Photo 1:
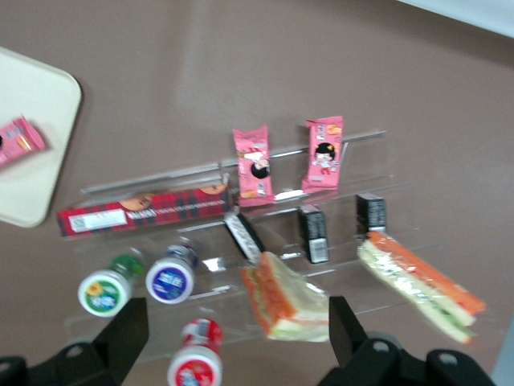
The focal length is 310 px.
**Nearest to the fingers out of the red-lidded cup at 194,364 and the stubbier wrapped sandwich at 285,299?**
The stubbier wrapped sandwich.

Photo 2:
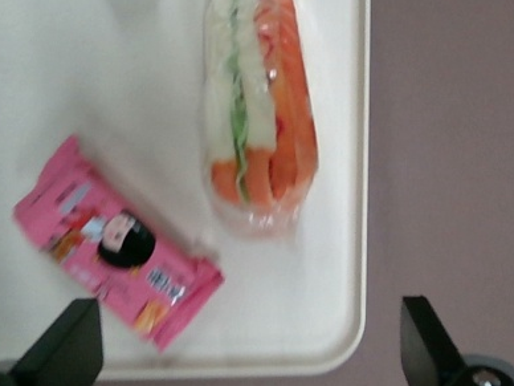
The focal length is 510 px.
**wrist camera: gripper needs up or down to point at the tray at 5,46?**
Up.

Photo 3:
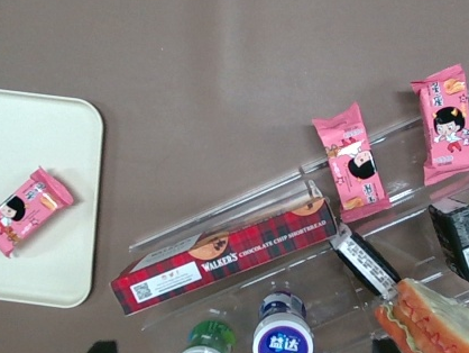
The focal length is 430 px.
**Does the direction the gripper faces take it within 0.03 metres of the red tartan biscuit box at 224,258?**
No.

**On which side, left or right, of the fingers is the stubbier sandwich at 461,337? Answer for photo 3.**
Right.

